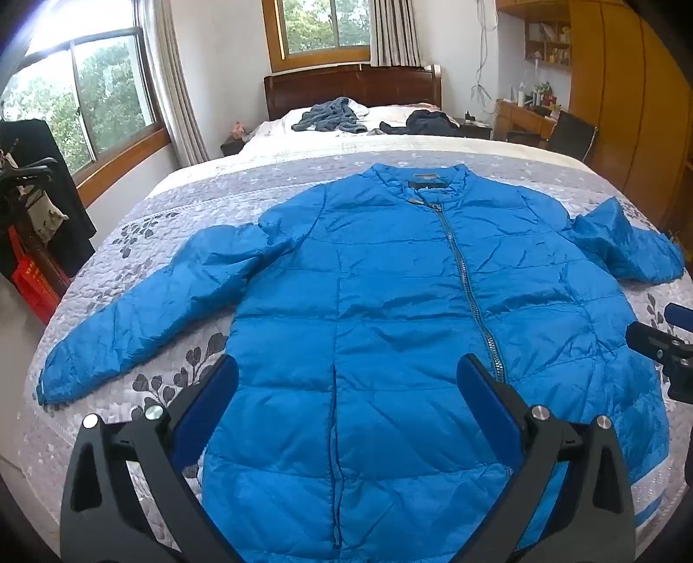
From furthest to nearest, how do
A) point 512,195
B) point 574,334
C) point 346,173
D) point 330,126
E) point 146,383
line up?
point 330,126 > point 346,173 > point 512,195 > point 146,383 > point 574,334

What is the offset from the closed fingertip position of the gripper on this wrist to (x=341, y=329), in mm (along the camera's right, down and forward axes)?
(-6, 2, 86)

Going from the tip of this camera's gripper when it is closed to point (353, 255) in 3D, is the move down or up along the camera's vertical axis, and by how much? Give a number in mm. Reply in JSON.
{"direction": "up", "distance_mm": 68}

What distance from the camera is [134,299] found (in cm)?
27.4

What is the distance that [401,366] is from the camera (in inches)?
7.45

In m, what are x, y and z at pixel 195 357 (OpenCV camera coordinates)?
(-0.152, 0.071, 0.228)

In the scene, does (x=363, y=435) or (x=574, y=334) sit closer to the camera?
(x=363, y=435)

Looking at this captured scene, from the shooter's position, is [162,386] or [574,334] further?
[162,386]

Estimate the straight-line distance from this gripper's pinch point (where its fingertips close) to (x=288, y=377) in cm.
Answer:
8.2

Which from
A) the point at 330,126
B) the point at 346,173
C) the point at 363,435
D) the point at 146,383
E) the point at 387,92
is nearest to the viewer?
the point at 363,435

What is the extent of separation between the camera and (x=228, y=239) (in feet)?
0.970

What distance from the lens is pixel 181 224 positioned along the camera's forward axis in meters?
0.420

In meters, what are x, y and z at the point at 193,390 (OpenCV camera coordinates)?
(-0.054, 0.037, 0.077)

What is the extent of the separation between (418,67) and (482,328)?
288.1 centimetres

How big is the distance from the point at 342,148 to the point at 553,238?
1.692 feet

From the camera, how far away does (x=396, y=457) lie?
14.6 centimetres

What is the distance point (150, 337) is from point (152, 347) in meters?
0.011

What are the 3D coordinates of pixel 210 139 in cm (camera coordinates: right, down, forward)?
(-132.4, -139.4, 201.8)

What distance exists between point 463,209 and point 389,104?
8.405 feet

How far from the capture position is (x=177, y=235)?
395 mm

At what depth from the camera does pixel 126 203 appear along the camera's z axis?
3.748ft

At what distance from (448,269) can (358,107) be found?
2434mm

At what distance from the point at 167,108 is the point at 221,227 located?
1869 mm

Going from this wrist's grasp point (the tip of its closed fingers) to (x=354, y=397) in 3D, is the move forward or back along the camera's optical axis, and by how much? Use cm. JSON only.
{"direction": "forward", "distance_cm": 4.5}

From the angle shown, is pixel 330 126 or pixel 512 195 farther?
pixel 330 126

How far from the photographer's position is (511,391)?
0.243ft

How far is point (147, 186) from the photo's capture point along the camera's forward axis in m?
1.317
